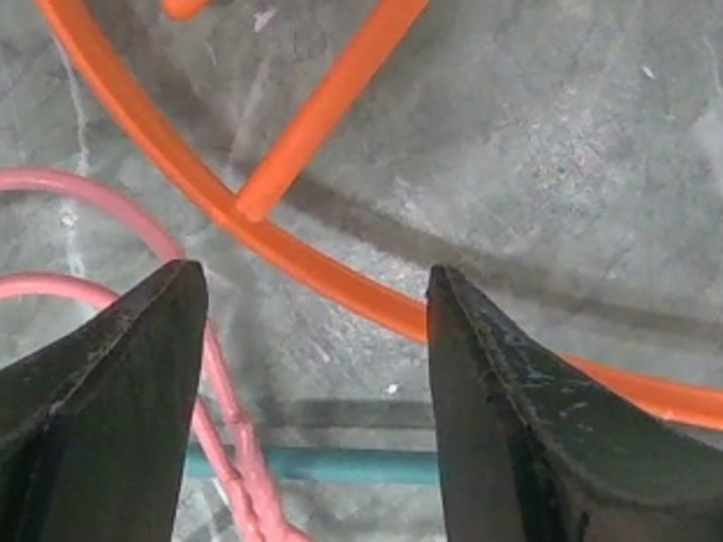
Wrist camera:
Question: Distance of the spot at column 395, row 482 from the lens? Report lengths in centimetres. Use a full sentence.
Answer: The depth of the spot at column 395, row 482 is 20.4 cm.

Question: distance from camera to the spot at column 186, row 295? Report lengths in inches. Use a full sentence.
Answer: In camera coordinates, the spot at column 186, row 295 has a depth of 5.3 in.

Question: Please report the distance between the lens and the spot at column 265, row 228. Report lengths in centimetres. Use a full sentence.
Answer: The range from the camera to the spot at column 265, row 228 is 16.6 cm.

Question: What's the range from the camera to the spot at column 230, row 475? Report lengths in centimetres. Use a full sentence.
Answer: The distance from the camera to the spot at column 230, row 475 is 20.9 cm.

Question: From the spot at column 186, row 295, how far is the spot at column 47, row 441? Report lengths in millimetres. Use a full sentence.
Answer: The Euclidean distance from the spot at column 186, row 295 to the spot at column 47, row 441 measures 55 mm.

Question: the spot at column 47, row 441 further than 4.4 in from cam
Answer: no

